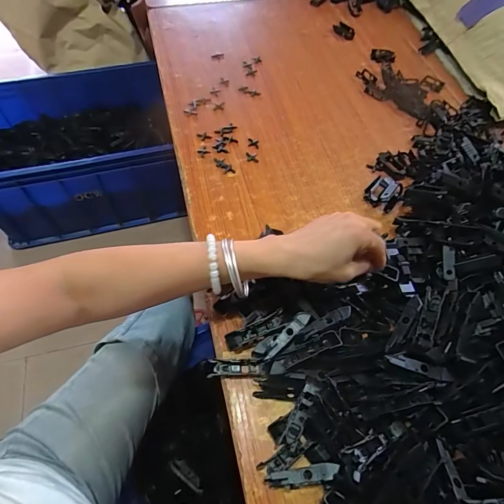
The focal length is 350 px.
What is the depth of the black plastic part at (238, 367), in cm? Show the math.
Opposite edges: (205, 368), (264, 367)
Physical size: about 6.3 cm
Size in the image = sqrt((264 - 205)^2 + (368 - 367)^2) = 59 px
Distance from the camera = focal length * physical size / size in the image = 350 * 6.3 / 59 = 37.4 cm
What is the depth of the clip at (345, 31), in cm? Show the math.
Opposite edges: (333, 24), (354, 37)
Physical size: about 5.0 cm
Size in the image = sqrt((354 - 333)^2 + (37 - 24)^2) = 25 px
Distance from the camera = focal length * physical size / size in the image = 350 * 5.0 / 25 = 70.0 cm
